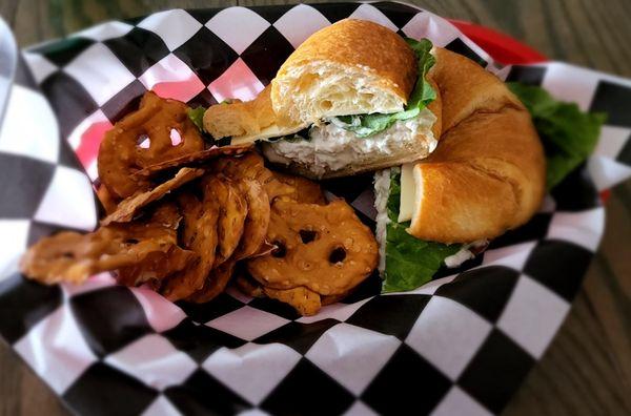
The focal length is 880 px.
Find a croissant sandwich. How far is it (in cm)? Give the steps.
Pixel: (400, 126)
Edges: (210, 107), (542, 180)
Apparent size = √((542 - 210)² + (180 - 107)²) = 340 px
Actual size ≈ 13.2 cm
Distance = focal length · actual size / apparent size = 880 · 13.2 / 340 = 34.2 cm
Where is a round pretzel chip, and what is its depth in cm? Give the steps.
Pixel: (316, 248)
Edges: (248, 261), (377, 246)
Apparent size = √((377 - 248)² + (261 - 246)²) = 130 px
Actual size ≈ 5.1 cm
Distance = focal length · actual size / apparent size = 880 · 5.1 / 130 = 34.5 cm
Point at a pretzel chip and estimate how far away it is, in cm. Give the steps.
Pixel: (96, 252)
Edges: (20, 267), (176, 235)
Apparent size = √((176 - 20)² + (267 - 235)²) = 159 px
Actual size ≈ 5.3 cm
Distance = focal length · actual size / apparent size = 880 · 5.3 / 159 = 29.3 cm
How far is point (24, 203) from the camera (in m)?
0.296
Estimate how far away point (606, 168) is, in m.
0.312
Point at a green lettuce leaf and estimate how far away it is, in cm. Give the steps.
Pixel: (408, 249)
Edges: (391, 169), (416, 287)
Apparent size = √((416 - 391)² + (287 - 169)²) = 121 px
Actual size ≈ 4.7 cm
Distance = focal length · actual size / apparent size = 880 · 4.7 / 121 = 34.2 cm
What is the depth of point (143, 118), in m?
0.343
